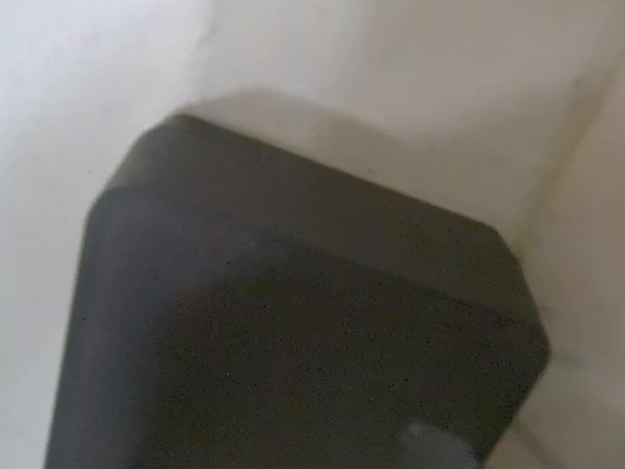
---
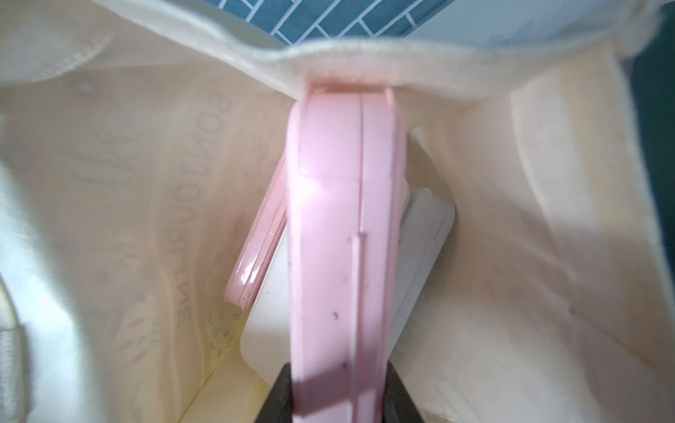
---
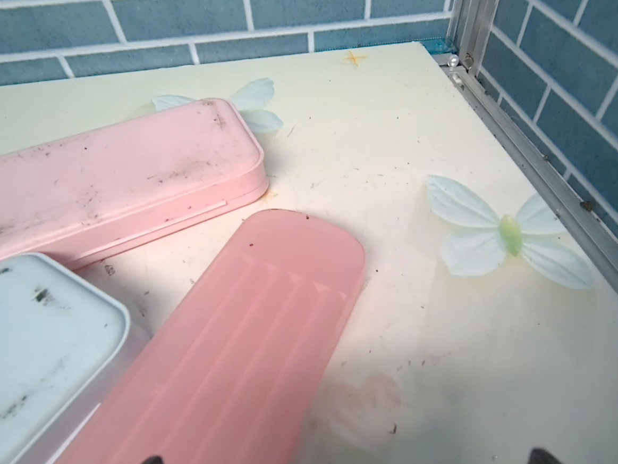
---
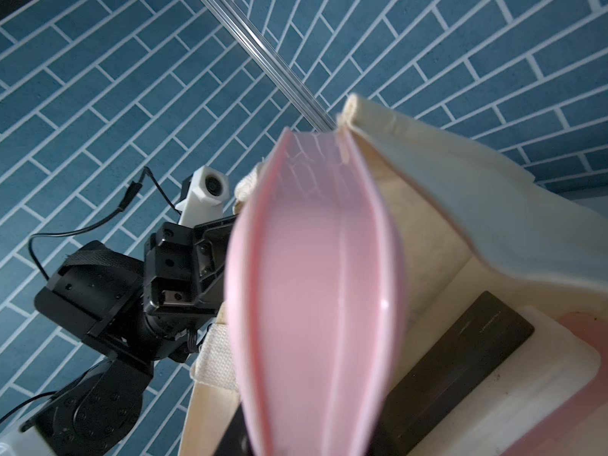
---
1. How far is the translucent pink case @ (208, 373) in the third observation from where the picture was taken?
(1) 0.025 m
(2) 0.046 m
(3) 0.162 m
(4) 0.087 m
(3) 0.162 m
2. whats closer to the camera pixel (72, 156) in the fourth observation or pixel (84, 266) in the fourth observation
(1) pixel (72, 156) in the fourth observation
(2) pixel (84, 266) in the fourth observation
(2) pixel (84, 266) in the fourth observation
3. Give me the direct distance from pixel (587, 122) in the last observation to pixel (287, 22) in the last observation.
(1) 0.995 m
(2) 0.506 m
(2) 0.506 m
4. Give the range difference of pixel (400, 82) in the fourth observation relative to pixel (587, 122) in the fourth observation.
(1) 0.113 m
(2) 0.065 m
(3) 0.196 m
(1) 0.113 m
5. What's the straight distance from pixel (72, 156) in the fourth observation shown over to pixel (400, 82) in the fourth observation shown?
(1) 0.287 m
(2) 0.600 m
(2) 0.600 m
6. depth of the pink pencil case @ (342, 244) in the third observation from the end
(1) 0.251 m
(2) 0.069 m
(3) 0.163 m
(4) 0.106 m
(2) 0.069 m
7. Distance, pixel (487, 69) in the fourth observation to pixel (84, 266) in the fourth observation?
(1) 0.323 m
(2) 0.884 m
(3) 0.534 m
(3) 0.534 m
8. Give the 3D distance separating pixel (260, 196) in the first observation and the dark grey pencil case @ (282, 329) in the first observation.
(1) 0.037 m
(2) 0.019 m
(2) 0.019 m
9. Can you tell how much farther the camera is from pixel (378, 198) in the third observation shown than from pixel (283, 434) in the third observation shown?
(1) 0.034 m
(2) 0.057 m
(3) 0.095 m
(3) 0.095 m
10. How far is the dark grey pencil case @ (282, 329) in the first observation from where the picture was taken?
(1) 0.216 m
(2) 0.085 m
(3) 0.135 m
(2) 0.085 m
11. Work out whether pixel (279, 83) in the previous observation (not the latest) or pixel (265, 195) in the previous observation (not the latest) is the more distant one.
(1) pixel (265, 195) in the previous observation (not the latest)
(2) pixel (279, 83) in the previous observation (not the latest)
(2) pixel (279, 83) in the previous observation (not the latest)
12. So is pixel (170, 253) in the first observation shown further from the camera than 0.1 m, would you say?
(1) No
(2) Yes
(1) No
